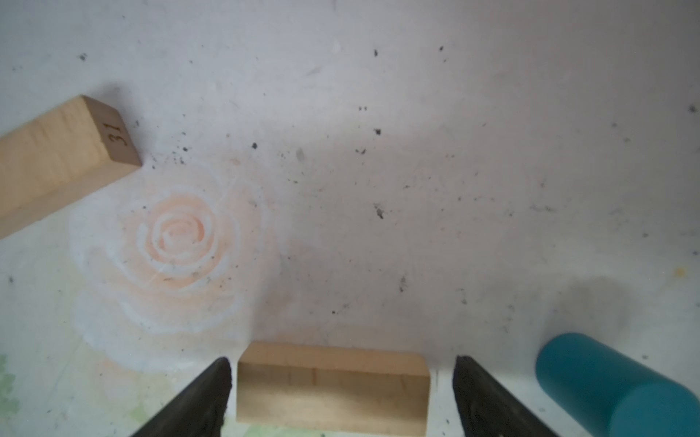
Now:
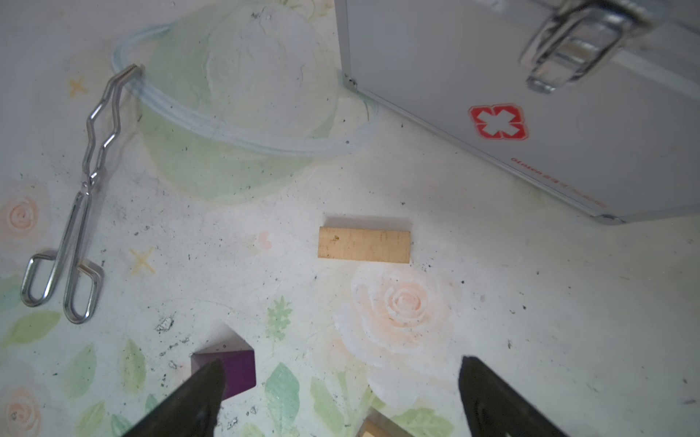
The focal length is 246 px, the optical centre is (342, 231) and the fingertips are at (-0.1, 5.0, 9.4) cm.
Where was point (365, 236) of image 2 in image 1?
[4, 152]
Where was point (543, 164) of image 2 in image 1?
out of view
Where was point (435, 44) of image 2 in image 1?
out of view
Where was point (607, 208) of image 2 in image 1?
out of view
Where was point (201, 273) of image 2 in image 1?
out of view
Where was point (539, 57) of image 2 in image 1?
out of view
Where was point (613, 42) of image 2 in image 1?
out of view
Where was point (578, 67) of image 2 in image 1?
out of view
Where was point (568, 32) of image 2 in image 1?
out of view
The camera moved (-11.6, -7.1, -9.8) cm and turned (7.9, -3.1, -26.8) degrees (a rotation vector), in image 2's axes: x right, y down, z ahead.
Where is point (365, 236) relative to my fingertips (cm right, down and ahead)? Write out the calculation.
Match in image 1: (4, 152)
Lens distortion: small
Corrected for the turn = (4, 152) rotated by (-7.9, 3.1, 26.8) degrees = (114, 69)
Disparity in x = 114 - 365 = -251 px
Pixels from centre = 114 - 342 = -228 px
Depth = (focal length * move right - pixels from centre * move ahead) / disparity = (246 * (-11.6) - (-228) * (-9.8)) / (-251) = (-2853.6 - 2234.4) / (-251) = -5088 / (-251) = 20.3 cm
Right of the camera = (x - centre x) * depth / focal length = (365 - 342) * 20.3 / 246 = 1.9 cm
Down from the camera = (y - centre y) * depth / focal length = (236 - 231) * 20.3 / 246 = 0.4 cm
Offset = (right, down, depth) - fingertips = (1.9, 0.4, 20.3) - (-0.1, 5.0, 9.4) = (2.0, -4.6, 10.9) cm
Is that point where the fingertips would close? no
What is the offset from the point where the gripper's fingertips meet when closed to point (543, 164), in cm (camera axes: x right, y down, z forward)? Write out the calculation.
Match in image 1: out of view, so can't triangulate
Depth ≈ 17.8 cm
Right of the camera ≈ 14.5 cm
Down from the camera ≈ -4.6 cm
Offset = (right, down, depth) - fingertips = (14.5, -4.6, 17.8) - (-0.1, 5.0, 9.4) = (14.6, -9.6, 8.4) cm
Is that point where the fingertips would close? no
